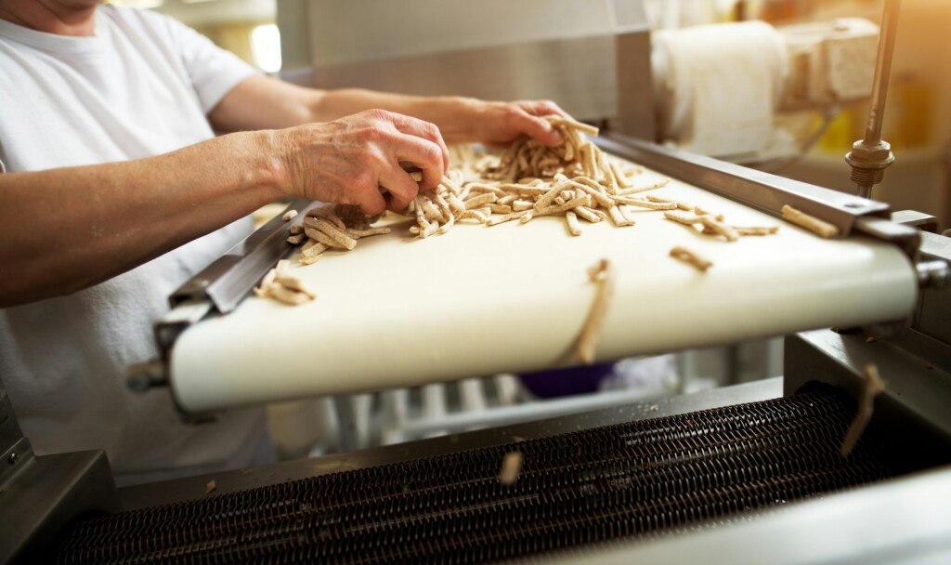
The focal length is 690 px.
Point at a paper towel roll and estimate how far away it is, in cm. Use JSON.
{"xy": [719, 85], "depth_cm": 104.9}
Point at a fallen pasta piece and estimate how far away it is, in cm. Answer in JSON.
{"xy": [596, 310], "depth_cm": 44.1}
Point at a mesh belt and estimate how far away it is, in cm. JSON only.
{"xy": [515, 513], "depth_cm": 51.4}
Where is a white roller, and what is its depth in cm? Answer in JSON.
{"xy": [530, 305], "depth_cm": 44.5}
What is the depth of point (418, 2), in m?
1.02
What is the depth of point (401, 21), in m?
1.02
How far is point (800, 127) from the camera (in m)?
1.21
